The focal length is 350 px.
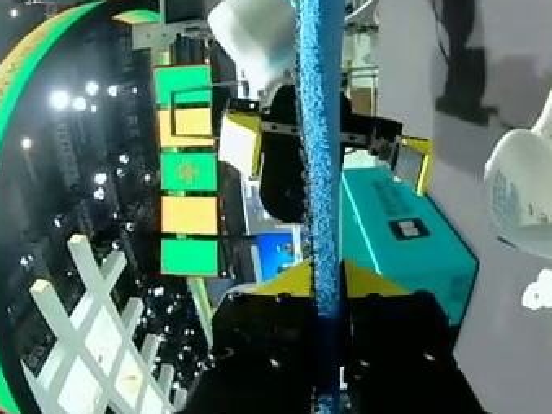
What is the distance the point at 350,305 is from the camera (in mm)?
88

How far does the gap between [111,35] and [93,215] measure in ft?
10.624

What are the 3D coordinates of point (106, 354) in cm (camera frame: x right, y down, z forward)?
(-285.0, 251.6, 483.2)

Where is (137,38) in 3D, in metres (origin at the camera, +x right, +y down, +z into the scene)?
(-2.973, -3.184, 6.020)

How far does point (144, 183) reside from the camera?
274.07 inches

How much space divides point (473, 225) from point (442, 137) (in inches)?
6.37

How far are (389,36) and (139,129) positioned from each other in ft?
22.314

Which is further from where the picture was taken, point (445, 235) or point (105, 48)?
point (105, 48)

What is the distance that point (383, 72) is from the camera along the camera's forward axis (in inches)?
31.73

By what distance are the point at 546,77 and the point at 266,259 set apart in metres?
6.952

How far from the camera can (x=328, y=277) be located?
86mm

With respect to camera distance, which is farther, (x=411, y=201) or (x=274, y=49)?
(x=411, y=201)

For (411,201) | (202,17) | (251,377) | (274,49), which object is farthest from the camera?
(202,17)

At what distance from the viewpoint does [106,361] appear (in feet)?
15.653

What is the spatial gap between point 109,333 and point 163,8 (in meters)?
5.043

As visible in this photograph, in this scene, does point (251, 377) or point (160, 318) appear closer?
point (251, 377)

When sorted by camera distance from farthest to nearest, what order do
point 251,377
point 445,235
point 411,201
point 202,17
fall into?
point 202,17 > point 411,201 > point 445,235 > point 251,377

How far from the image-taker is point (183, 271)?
729.1 centimetres

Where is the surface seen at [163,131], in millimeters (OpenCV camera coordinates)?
(-2383, -1463, 6830)

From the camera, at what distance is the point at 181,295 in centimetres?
761.9

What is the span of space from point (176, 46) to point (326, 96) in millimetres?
7207

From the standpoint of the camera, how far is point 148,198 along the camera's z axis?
7105 mm

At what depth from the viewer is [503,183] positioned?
0.416ft
